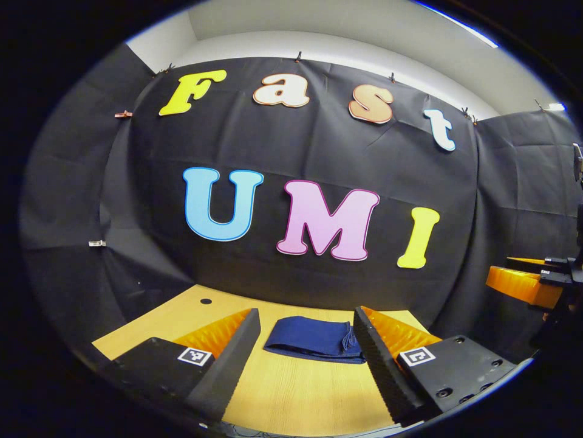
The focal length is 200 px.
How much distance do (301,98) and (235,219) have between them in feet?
1.847

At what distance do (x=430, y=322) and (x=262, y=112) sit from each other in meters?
1.316

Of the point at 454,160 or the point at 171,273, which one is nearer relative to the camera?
the point at 454,160

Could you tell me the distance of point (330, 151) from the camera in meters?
0.617

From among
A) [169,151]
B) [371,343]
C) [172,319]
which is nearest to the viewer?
[371,343]

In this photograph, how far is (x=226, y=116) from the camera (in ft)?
2.005

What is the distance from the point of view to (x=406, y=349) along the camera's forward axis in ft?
0.192

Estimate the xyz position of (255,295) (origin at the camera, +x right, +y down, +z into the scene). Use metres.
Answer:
(-0.156, 0.364, 0.757)

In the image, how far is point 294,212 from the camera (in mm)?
668

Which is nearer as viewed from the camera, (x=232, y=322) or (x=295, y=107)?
(x=232, y=322)

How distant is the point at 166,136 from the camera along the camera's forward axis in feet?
2.108

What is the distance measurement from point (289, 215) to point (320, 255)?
197 millimetres

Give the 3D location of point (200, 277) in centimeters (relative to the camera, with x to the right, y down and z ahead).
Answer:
(-42.5, 29.7, 78.7)

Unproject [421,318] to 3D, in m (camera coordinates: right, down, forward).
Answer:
(0.622, 0.554, 0.669)

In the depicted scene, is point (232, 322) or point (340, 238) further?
point (340, 238)

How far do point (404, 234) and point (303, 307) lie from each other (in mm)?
522

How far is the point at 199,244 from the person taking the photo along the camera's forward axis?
2.441 feet

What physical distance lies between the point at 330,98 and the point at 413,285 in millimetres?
910

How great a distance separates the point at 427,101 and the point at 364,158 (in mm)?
443

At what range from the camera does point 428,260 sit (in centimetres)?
62.8

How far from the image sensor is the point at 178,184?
680 mm

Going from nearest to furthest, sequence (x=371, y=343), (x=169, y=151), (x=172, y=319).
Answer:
(x=371, y=343), (x=172, y=319), (x=169, y=151)

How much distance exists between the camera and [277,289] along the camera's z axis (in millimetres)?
733
